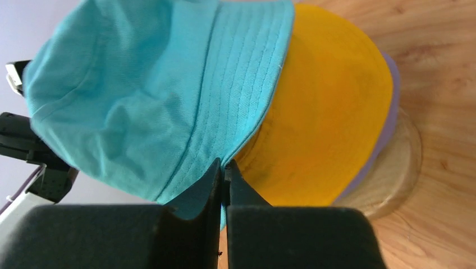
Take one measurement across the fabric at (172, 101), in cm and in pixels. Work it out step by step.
Real size: about 15.4 cm
Edge pixels: (26, 100), (270, 102)
Apparent size = sqrt((270 - 26)^2 + (102 - 100)^2) = 244 px
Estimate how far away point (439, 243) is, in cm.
20.2
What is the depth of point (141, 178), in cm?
15.1
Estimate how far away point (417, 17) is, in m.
0.270
